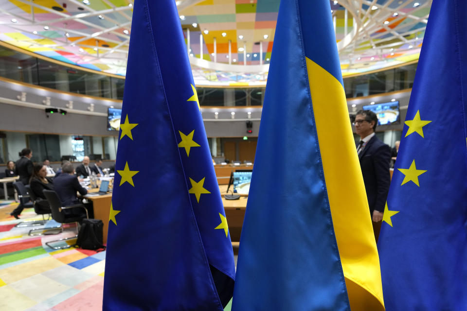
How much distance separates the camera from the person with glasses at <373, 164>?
Close to 100.6 inches.
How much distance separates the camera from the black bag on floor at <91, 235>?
Close to 156.8 inches.
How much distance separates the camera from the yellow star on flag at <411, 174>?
Close to 48.8 inches.
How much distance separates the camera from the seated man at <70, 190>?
Close to 167.4 inches.
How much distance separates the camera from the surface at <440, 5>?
Close to 48.6 inches.
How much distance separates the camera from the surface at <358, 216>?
Close to 43.2 inches.
